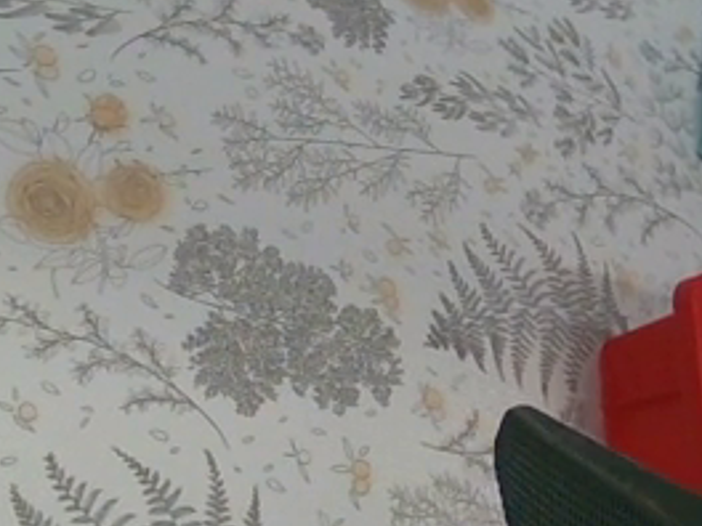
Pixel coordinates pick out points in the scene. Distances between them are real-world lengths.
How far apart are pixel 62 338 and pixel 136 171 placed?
0.295ft

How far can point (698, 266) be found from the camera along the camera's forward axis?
0.695 m

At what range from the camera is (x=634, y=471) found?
0.388 ft

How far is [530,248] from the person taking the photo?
0.607 meters

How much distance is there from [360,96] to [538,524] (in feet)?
1.478

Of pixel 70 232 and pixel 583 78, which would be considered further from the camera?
pixel 583 78

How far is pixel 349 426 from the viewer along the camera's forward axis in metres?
0.492

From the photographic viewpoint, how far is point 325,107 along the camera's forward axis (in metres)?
0.550

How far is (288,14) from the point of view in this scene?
55.5 cm

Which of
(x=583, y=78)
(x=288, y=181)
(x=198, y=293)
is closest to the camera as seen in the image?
(x=198, y=293)

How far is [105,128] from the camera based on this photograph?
46.4 cm

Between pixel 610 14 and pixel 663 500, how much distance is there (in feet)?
2.186

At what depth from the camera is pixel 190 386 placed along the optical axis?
17.62 inches

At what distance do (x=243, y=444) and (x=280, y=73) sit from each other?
0.197 m

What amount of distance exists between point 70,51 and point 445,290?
0.744 feet

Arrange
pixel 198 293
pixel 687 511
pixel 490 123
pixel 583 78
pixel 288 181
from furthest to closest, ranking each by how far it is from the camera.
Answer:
pixel 583 78 > pixel 490 123 > pixel 288 181 > pixel 198 293 > pixel 687 511

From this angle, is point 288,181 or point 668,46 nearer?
point 288,181

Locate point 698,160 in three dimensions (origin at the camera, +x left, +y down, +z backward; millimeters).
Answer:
(-226, -67, -734)

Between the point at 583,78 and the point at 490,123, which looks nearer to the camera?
the point at 490,123

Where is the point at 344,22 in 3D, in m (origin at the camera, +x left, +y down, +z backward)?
(0.005, -0.131, -0.579)

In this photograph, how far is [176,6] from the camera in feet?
1.683

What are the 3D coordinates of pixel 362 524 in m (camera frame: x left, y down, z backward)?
(-0.005, 0.120, -0.479)
